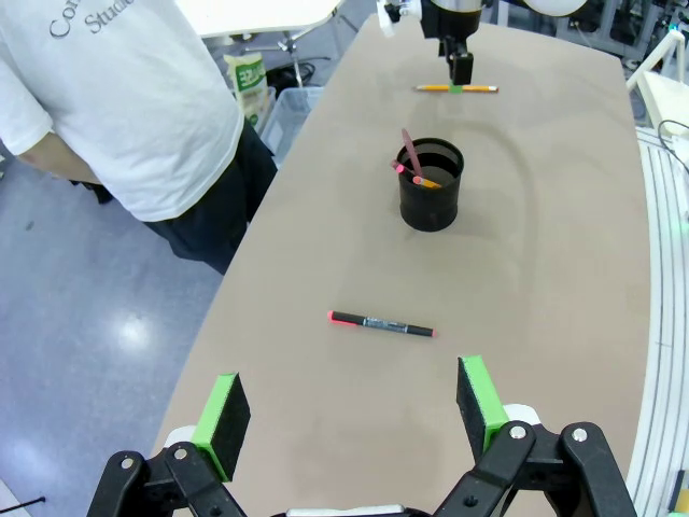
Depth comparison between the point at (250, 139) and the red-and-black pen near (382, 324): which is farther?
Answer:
point at (250, 139)
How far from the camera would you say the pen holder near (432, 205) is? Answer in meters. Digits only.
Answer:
0.477
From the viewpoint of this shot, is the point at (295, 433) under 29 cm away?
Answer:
No
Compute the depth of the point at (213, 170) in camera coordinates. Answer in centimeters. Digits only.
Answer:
73.7
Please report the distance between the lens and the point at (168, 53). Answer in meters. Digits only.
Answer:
0.542
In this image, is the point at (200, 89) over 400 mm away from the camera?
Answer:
Yes
